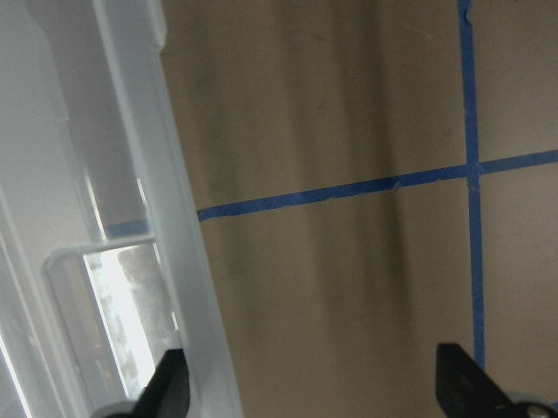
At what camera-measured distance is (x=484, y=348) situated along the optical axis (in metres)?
0.36

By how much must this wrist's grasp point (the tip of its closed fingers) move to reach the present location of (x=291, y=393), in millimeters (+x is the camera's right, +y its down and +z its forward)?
(-2, 106, 200)

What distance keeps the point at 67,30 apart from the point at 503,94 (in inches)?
12.67

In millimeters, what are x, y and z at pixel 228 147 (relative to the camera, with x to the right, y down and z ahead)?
(-39, -46, 305)

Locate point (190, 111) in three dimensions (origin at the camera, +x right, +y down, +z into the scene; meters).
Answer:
(-0.066, -0.071, 0.297)

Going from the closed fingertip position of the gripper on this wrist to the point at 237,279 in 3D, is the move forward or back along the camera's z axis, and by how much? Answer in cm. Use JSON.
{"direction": "forward", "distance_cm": 17.1}

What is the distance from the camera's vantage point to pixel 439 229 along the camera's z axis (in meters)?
0.33

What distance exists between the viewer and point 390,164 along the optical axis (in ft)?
1.04

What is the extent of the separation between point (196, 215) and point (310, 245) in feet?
0.31

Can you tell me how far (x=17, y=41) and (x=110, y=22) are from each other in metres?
0.07

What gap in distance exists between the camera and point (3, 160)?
291 millimetres

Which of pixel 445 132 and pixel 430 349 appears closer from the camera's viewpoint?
pixel 445 132

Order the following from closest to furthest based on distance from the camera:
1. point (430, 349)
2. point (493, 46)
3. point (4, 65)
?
point (4, 65) < point (493, 46) < point (430, 349)

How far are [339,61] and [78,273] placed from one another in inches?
10.17

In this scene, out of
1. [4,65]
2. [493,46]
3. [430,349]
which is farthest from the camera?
[430,349]

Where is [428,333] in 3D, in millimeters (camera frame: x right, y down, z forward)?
(130, 109, 356)

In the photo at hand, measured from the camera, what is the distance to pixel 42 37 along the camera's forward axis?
277 millimetres

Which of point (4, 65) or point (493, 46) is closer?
point (4, 65)

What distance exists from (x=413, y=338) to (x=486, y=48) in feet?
0.80

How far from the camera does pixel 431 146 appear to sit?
1.040 feet

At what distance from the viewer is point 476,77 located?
1.007 ft

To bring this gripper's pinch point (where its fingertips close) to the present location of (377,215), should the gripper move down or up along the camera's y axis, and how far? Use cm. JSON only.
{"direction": "up", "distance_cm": 5.2}

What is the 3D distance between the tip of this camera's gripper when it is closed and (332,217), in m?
0.17

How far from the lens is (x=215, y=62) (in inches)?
11.43

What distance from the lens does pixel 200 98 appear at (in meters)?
0.29

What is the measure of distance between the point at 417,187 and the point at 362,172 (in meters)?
0.05
